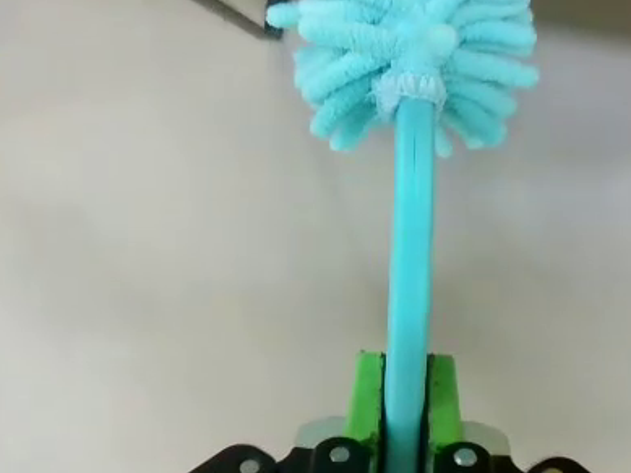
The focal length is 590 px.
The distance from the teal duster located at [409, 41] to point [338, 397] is 24.7 cm.
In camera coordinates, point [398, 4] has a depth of 12.3 cm.
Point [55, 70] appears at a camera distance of 37.8 cm.
